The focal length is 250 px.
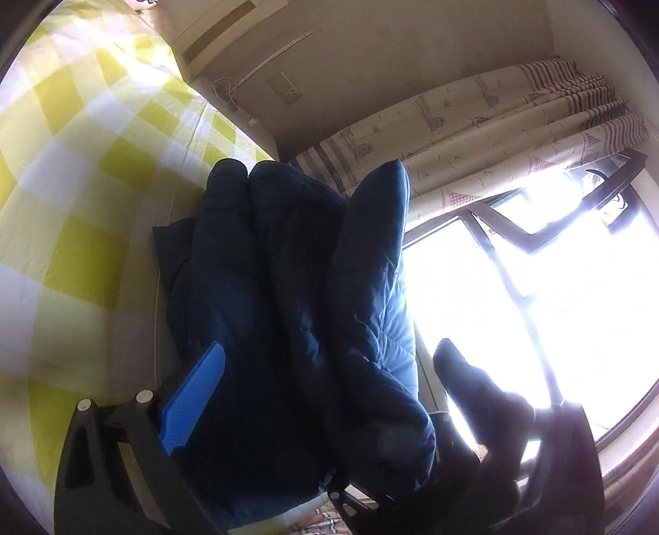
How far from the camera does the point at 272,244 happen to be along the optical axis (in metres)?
0.168

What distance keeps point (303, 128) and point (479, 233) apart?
3.346 ft

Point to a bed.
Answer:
(82,173)

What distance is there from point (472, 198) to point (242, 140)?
719 millimetres

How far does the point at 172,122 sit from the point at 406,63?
3.985 feet

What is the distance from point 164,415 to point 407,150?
1121 millimetres

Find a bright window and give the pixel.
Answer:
[535, 287]

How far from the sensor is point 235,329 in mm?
137

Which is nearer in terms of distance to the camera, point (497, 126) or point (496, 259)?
point (497, 126)

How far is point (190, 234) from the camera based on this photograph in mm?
186

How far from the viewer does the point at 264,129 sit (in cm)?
105.1

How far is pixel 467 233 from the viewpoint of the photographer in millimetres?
1134

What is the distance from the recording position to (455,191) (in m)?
0.722

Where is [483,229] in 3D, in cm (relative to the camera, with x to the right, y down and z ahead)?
(75.6, -20.2, 107.0)

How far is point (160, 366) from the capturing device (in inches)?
5.23

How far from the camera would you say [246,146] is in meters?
0.427

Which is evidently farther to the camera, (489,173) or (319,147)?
(319,147)

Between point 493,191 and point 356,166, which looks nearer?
point 493,191

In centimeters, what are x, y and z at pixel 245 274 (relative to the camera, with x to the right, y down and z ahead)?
(-5.3, 0.2, 15.8)
